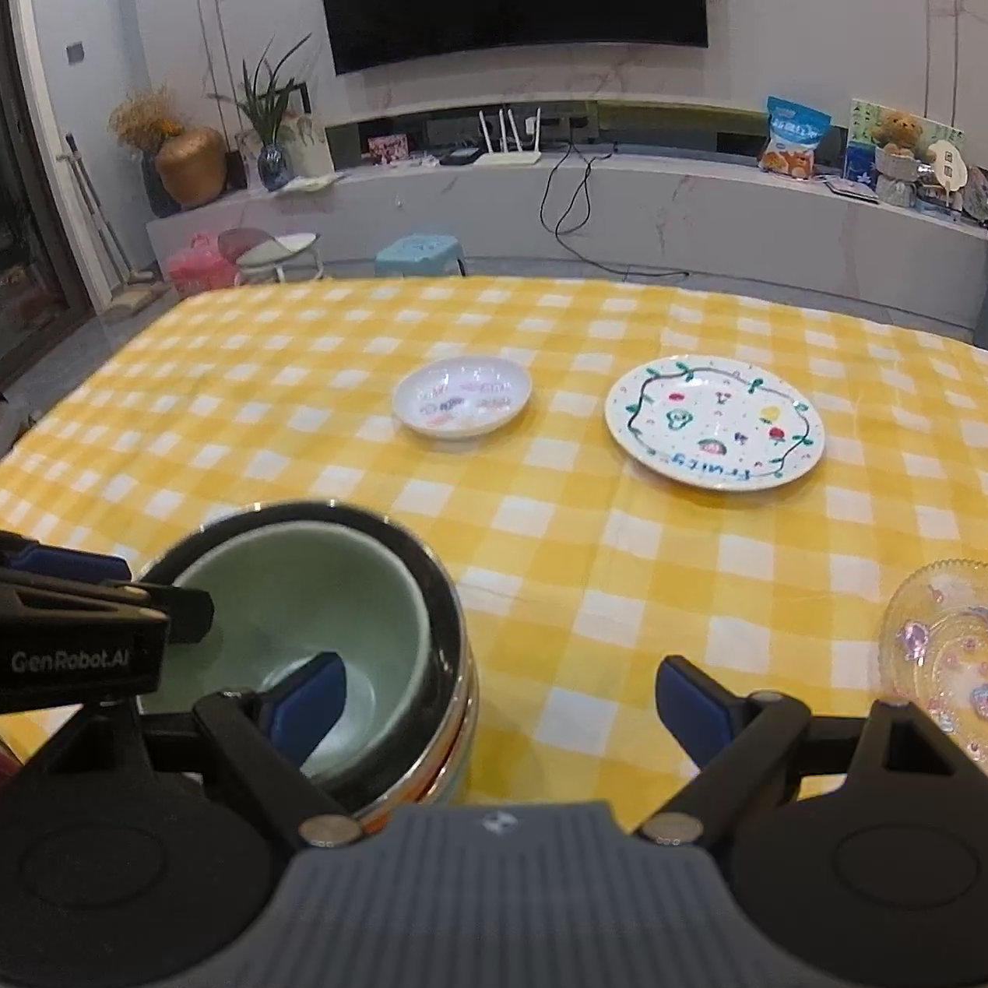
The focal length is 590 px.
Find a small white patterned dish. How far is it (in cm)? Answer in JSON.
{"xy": [462, 396], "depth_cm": 42.0}
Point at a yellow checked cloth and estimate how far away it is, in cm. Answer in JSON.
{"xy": [589, 561], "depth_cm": 30.3}
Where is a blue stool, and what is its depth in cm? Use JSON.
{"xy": [422, 254], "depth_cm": 143.5}
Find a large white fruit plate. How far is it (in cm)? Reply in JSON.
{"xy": [715, 433], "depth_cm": 35.8}
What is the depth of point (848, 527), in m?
0.298
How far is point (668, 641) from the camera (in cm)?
26.4
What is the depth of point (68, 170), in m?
1.610
